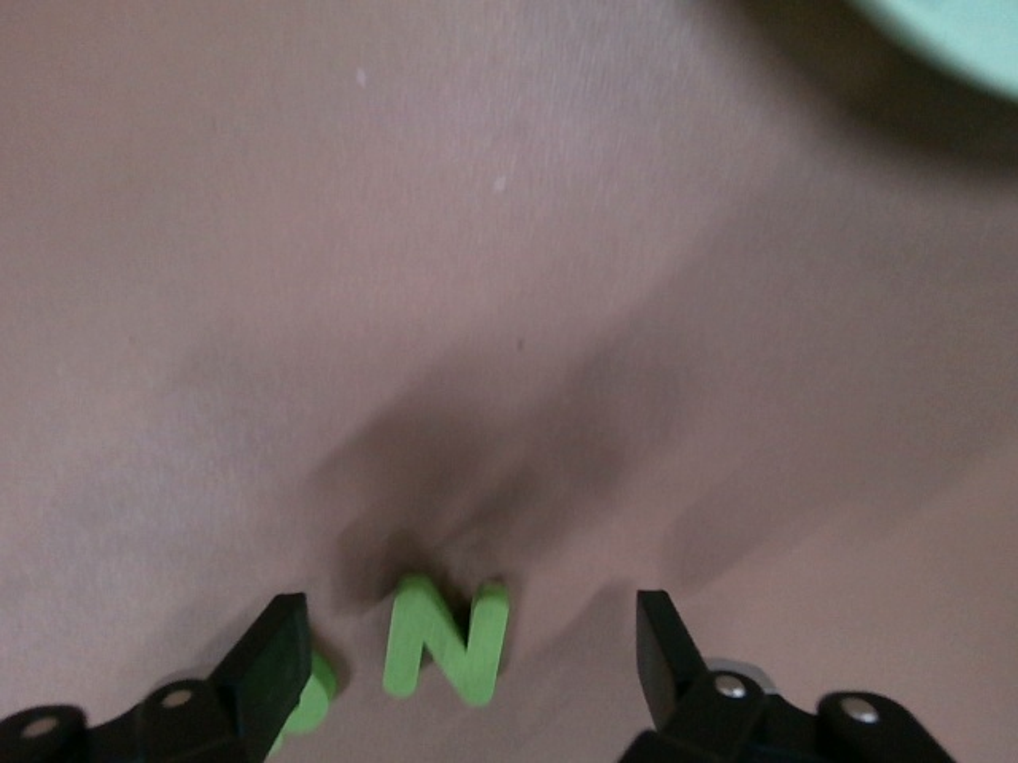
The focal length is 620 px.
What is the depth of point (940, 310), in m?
0.155
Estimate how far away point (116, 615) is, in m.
0.162
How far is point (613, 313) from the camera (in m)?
0.152
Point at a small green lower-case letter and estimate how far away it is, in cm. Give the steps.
Position in the image: (422, 623)
Opposite edges: (390, 632), (502, 646)
Size in the image = √((502 - 390)² + (646 - 632)²) = 113 px
Physical size ≈ 2.9 cm
Depth = focal length × physical size / size in the image = 620 × 2.9 / 113 = 15.9 cm
